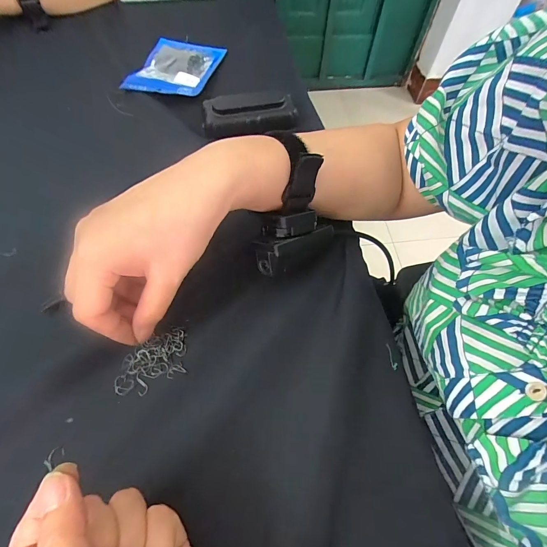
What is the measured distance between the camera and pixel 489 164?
23.0 cm

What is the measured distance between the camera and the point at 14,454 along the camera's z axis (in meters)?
0.217

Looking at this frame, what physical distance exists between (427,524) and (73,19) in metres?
0.727

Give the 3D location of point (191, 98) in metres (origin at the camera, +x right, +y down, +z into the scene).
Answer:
(-0.100, -0.212, 0.390)

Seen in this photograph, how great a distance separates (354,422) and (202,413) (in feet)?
0.377

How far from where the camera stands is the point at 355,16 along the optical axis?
1636mm

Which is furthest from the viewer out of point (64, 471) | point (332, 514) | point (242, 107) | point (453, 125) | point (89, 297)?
point (242, 107)

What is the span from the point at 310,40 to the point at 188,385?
2.023m

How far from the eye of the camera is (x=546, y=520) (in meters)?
0.155

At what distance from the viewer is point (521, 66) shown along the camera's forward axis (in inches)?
8.10

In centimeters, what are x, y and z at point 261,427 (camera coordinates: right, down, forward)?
(-0.9, 11.5, 24.1)

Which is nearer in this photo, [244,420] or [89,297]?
[89,297]

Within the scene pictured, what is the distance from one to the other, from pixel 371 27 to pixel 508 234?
216.2 centimetres

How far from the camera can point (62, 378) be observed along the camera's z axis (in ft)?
0.788

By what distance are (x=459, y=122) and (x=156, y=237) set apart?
235 mm

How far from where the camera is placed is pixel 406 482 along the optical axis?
226 mm

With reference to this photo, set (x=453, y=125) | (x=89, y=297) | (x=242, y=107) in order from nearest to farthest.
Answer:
(x=89, y=297), (x=453, y=125), (x=242, y=107)

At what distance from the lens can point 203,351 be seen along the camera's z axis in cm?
25.1

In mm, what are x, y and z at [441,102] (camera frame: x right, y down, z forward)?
(128, -130, 245)

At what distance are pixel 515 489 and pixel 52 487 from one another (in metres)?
0.236

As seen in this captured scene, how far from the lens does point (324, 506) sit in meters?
0.222
